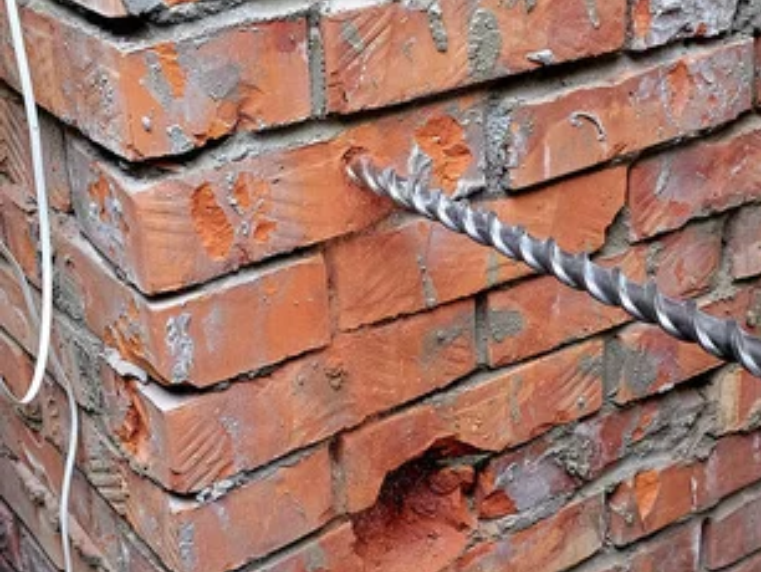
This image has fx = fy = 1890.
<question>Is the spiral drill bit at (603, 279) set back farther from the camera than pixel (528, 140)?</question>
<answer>no</answer>
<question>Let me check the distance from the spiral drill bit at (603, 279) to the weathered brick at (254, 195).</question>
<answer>18.9 centimetres</answer>
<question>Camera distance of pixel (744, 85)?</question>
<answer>115.5 centimetres</answer>
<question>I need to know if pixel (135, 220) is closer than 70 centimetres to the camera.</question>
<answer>no</answer>
